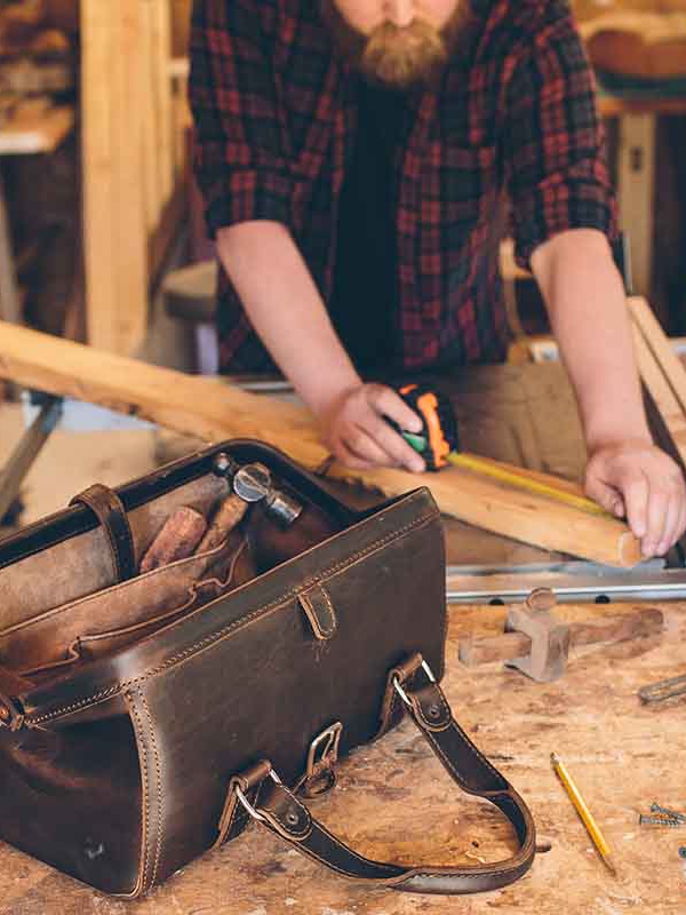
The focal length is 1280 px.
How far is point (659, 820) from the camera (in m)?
1.12
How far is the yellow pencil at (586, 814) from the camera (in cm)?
113.1
